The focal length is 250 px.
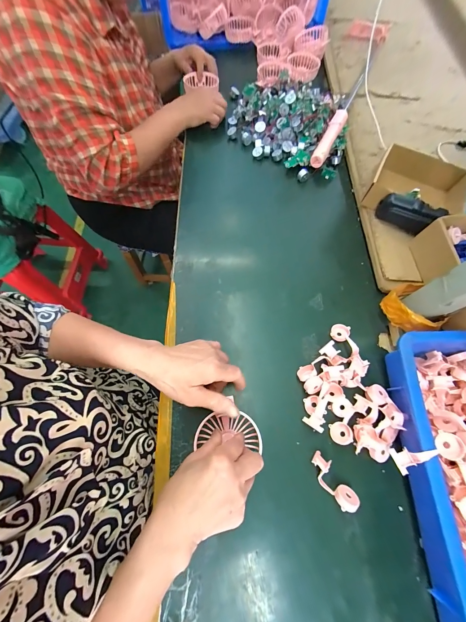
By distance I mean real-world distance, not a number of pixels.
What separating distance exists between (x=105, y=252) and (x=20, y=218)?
0.472 m

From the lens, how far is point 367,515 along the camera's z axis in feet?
1.078

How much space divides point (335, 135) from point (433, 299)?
40.8 cm

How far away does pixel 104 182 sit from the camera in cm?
55.4

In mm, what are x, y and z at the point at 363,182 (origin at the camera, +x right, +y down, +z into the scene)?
(277, -273, 532)

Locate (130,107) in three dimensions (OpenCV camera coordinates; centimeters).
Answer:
(-23.5, -46.6, 57.4)

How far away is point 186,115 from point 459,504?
79.8 centimetres

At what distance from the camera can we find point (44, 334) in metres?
0.324

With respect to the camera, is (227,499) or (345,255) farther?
(345,255)

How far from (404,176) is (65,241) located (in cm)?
123.4

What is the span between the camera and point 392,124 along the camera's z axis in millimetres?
589

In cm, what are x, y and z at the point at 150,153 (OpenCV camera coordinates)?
(-18.8, -36.0, 57.2)

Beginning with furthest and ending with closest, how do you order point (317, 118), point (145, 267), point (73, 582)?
point (145, 267) → point (317, 118) → point (73, 582)

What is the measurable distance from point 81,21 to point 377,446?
0.854 m

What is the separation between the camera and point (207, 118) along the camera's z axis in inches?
22.74

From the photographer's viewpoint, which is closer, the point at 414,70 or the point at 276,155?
the point at 276,155

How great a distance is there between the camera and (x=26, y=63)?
0.436m

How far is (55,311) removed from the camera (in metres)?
0.341

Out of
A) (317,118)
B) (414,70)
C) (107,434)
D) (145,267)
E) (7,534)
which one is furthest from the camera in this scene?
(145,267)

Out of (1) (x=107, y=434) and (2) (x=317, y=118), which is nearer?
(1) (x=107, y=434)

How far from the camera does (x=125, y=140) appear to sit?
1.753 feet

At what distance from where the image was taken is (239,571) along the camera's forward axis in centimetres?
30.9

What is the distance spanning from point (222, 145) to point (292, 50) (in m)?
0.392
